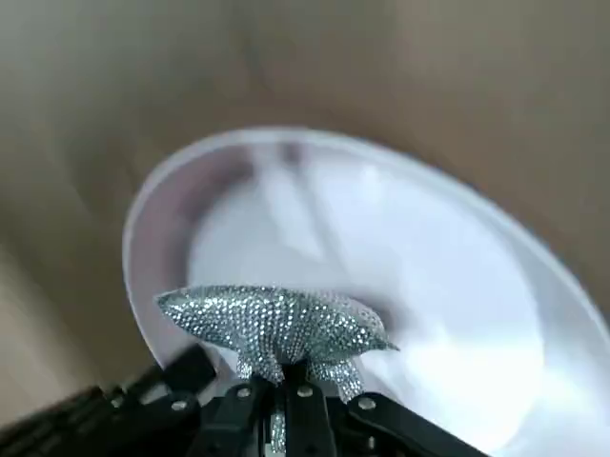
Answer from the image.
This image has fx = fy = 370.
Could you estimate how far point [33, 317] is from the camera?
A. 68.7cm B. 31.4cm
B.
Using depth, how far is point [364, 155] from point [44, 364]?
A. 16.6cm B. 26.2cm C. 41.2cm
C.
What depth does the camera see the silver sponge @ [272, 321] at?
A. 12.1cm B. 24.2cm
A.
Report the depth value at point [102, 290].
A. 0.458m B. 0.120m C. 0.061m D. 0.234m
D.
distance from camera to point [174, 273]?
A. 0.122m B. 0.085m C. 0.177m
C.
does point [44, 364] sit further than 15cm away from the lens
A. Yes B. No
A.
